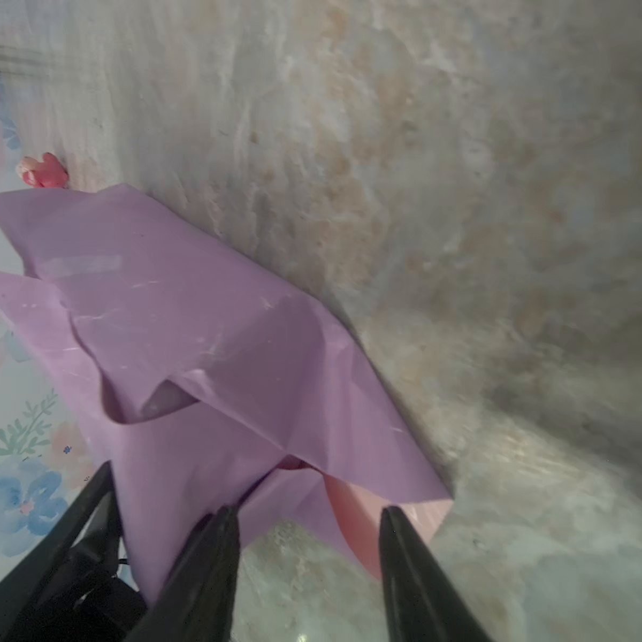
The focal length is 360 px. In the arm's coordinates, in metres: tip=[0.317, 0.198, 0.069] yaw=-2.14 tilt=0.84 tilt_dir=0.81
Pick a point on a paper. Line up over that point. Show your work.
Paper: pixel (216, 384)
Going straight down, the gripper lands at: (412, 440)
Offset right in the picture ≈ -0.035 m
Offset up in the picture ≈ 0.026 m
Picture right, in the arm's axes = (cos(yaw), sin(yaw)) = (cos(-2.14), sin(-2.14)) = (-0.539, -0.842)
Picture up, in the arm's axes = (-sin(yaw), cos(yaw)) = (0.842, -0.539)
Move = offset right × picture right + offset up × picture up = -0.035 × (-0.539, -0.842) + 0.026 × (0.842, -0.539) = (0.041, 0.015) m
New position = tip + move = (0.317, 0.198) + (0.041, 0.015) = (0.358, 0.213) m
Distance to move = √(0.041² + 0.015²) = 0.044 m
Lined up to begin with (within 0.02 m)? 0.044 ≥ 0.02, so no
